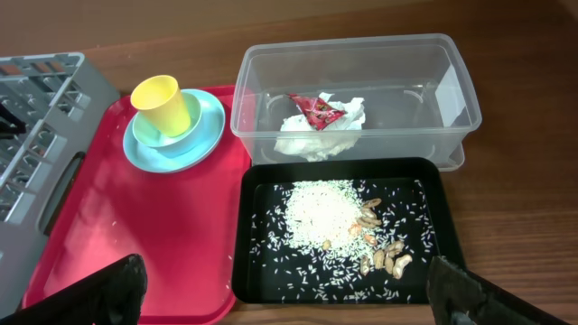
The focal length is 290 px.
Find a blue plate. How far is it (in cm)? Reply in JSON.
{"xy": [143, 156], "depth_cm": 50.2}
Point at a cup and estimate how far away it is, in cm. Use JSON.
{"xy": [157, 100], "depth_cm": 46.8}
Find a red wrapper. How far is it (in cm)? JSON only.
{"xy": [321, 114], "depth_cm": 44.8}
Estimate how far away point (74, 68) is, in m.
0.545
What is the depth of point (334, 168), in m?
0.426
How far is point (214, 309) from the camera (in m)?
0.369
